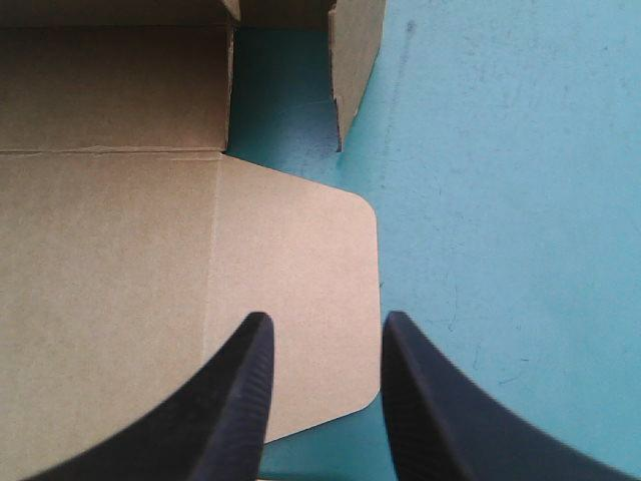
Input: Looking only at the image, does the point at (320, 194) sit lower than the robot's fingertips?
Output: No.
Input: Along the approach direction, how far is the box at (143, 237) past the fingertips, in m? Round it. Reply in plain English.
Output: The forward offset of the box at (143, 237) from the gripper's fingertips along the gripper's pointing direction is 0.17 metres.
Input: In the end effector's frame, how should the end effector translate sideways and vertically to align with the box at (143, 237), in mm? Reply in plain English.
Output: To center the box at (143, 237) on the tool axis, the gripper moves 108 millimetres to the left and 45 millimetres down.
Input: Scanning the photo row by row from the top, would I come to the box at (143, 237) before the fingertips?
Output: Yes.
